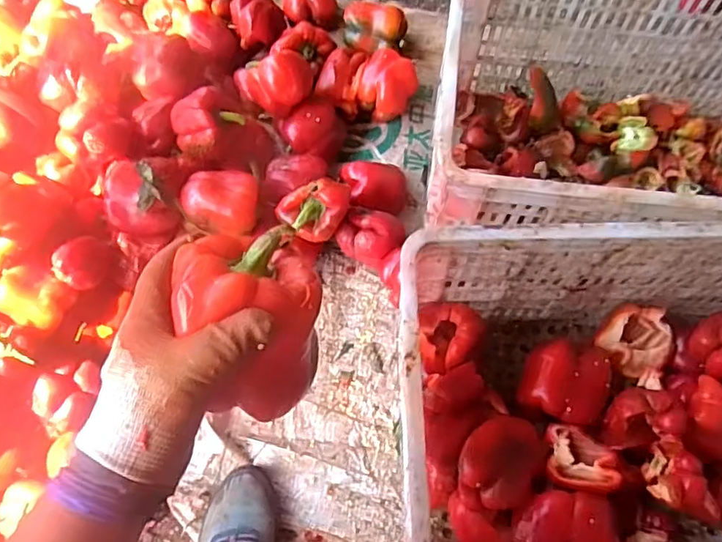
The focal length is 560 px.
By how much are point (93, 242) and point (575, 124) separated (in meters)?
0.731

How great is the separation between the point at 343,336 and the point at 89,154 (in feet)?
1.410

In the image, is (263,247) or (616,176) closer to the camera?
(263,247)

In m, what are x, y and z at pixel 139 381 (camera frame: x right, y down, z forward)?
(-0.118, 0.059, 0.299)

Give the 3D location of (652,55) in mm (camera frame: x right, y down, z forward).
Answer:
(428, -317, 825)

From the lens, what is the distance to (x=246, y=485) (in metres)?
0.709

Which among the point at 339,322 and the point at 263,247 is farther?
the point at 339,322

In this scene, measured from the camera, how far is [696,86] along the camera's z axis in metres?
0.867

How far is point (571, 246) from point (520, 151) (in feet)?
1.076

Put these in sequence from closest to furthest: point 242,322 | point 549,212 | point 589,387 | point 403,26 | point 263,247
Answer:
point 242,322 → point 263,247 → point 549,212 → point 589,387 → point 403,26

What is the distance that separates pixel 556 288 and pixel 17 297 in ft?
2.143

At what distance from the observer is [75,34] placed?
2.781ft

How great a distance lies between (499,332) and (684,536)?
338 mm

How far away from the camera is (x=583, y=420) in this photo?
696 millimetres

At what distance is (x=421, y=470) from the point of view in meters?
0.477

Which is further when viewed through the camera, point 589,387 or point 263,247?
point 589,387

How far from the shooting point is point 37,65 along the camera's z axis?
0.816m

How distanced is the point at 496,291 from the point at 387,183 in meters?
0.233

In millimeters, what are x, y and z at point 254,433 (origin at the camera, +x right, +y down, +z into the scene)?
(-146, 222, 768)

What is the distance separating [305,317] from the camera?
338 mm

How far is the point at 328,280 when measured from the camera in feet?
2.770

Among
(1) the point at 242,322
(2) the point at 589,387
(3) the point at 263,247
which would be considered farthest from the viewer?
(2) the point at 589,387

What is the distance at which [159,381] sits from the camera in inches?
11.66
